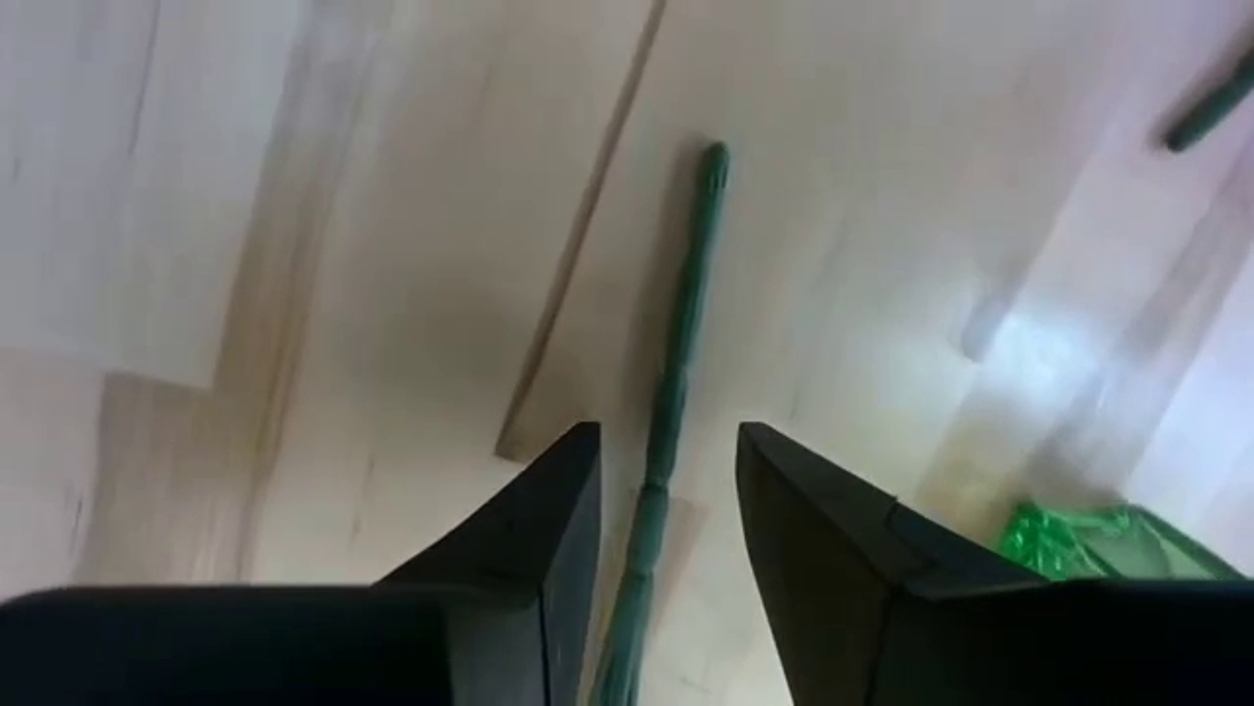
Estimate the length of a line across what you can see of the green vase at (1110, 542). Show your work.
True size ≈ 4.7 cm
Edge pixels: (1000, 540), (1200, 544)
Size in the image = sqrt((1200 - 1000)^2 + (544 - 540)^2) = 200 px
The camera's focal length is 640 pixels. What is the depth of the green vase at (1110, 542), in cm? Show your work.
Distance from the camera = focal length * true size / size in the image = 640 * 4.7 / 200 = 15.0 cm
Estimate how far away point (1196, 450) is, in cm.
15.5
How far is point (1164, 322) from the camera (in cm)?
13.9
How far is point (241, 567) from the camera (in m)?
0.105
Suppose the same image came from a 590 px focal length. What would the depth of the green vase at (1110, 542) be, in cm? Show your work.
Distance from the camera = focal length * true size / size in the image = 590 * 4.7 / 200 = 13.9 cm
